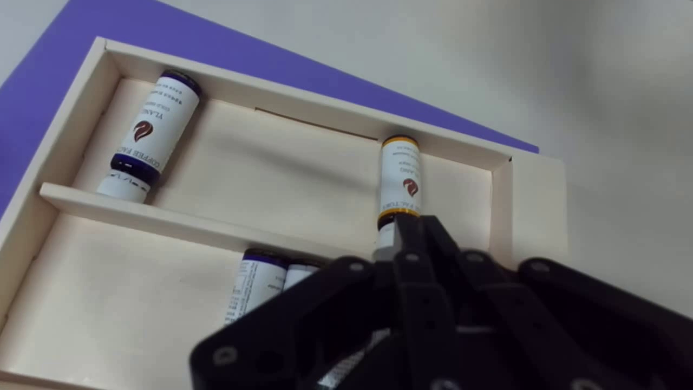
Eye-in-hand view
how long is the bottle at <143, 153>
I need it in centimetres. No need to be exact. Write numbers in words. Eight centimetres.
